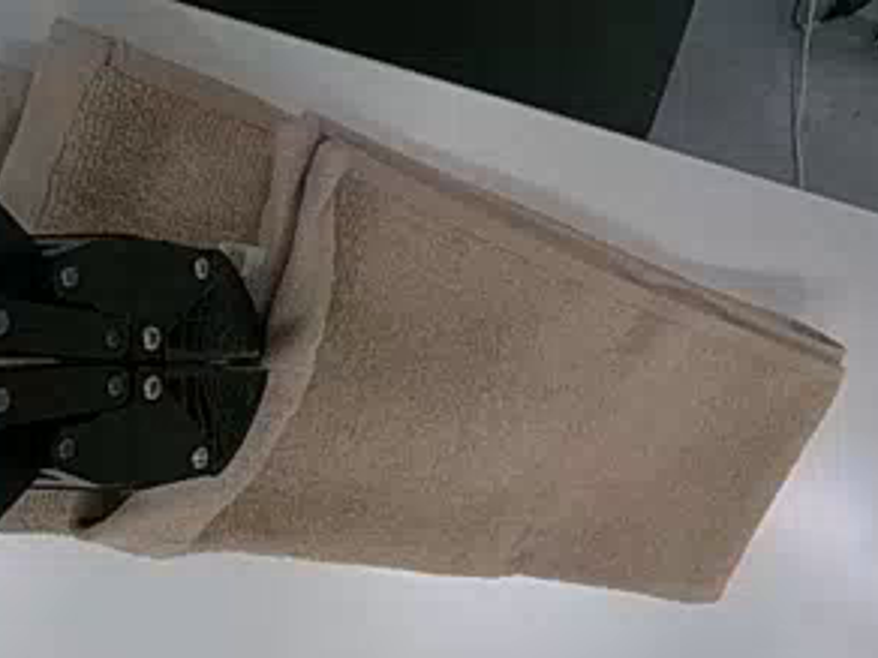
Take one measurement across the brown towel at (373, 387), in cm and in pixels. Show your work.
True size ≈ 17.0 cm
Opposite edges: (307, 555), (454, 184)
Apparent size = sqrt((454 - 307)^2 + (555 - 184)^2) = 399 px
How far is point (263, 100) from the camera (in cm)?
21.3
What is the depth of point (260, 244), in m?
0.228
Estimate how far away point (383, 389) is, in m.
0.269
